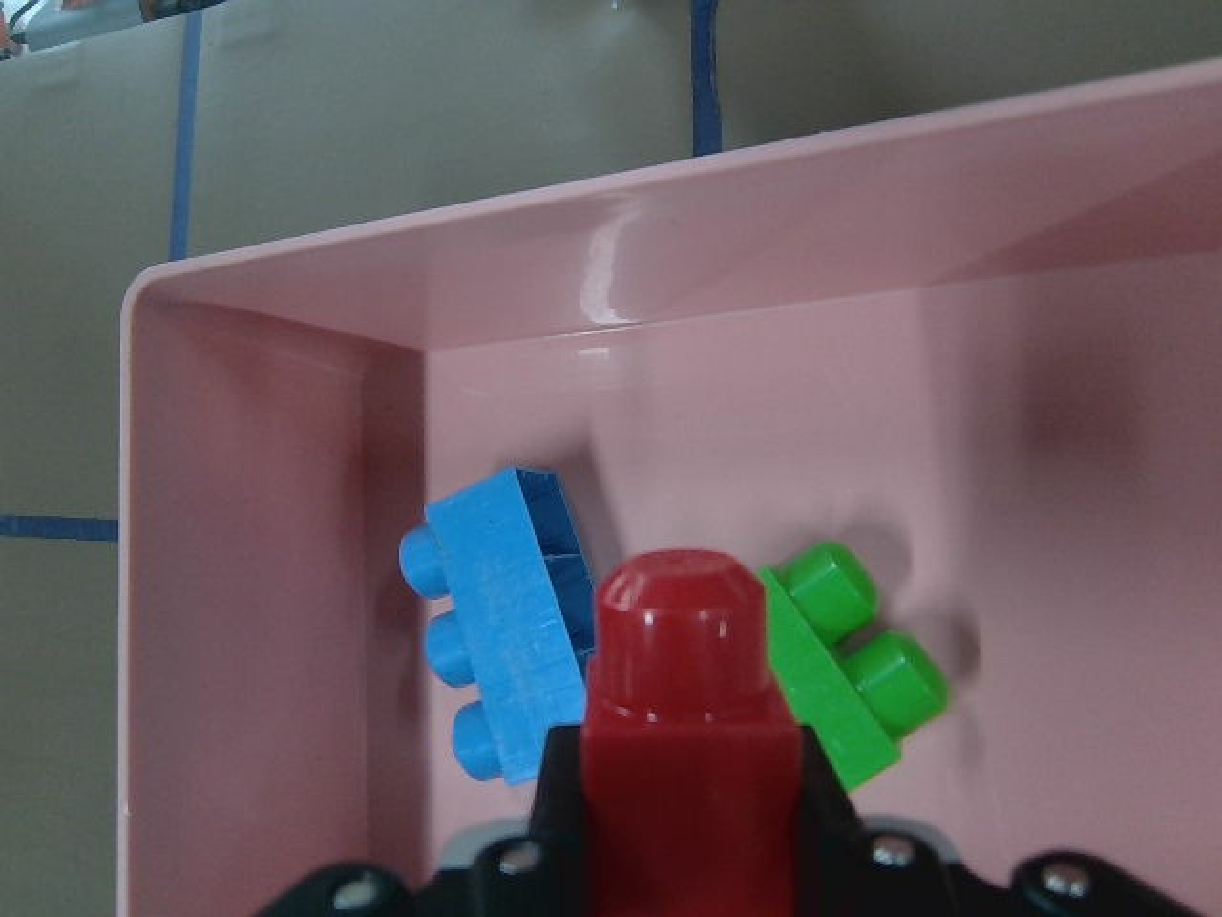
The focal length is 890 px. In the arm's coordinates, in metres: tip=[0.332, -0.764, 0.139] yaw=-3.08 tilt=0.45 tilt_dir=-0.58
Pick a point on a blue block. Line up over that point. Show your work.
Blue block: at (493, 545)
Going straight down, the gripper lands at: (680, 778)
Gap right in the picture ~ -0.090 m
Gap up in the picture ~ 0.050 m
Picture right, in the arm's axes = (cos(yaw), sin(yaw)) = (cos(-3.08), sin(-3.08)) = (-0.998, -0.062)
Picture up, in the arm's axes = (-sin(yaw), cos(yaw)) = (0.062, -0.998)
Move = gap right * picture right + gap up * picture up = -0.090 * (-0.998, -0.062) + 0.050 * (0.062, -0.998) = (0.093, -0.044) m
Target = tip + move = (0.332, -0.764) + (0.093, -0.044) = (0.425, -0.808) m
Distance to move = sqrt(0.093**2 + (-0.044)**2) = 0.103 m
Lined up before moving (within 0.02 m)? 0.103 >= 0.02, so no
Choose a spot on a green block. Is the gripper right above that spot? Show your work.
Green block: at (871, 696)
Going straight down, the gripper lands at: (680, 778)
Gap right in the picture ~ 0.023 m
Gap up in the picture ~ 0.004 m
Picture right, in the arm's axes = (cos(yaw), sin(yaw)) = (cos(-3.08), sin(-3.08)) = (-0.998, -0.062)
Picture up, in the arm's axes = (-sin(yaw), cos(yaw)) = (0.062, -0.998)
Move = gap right * picture right + gap up * picture up = 0.023 * (-0.998, -0.062) + 0.004 * (0.062, -0.998) = (-0.023, -0.005) m
Target = tip + move = (0.332, -0.764) + (-0.023, -0.005) = (0.309, -0.769) m
Distance to move = sqrt((-0.023)**2 + (-0.005)**2) = 0.024 m
Lined up (within 0.02 m)? 0.024 >= 0.02, so no
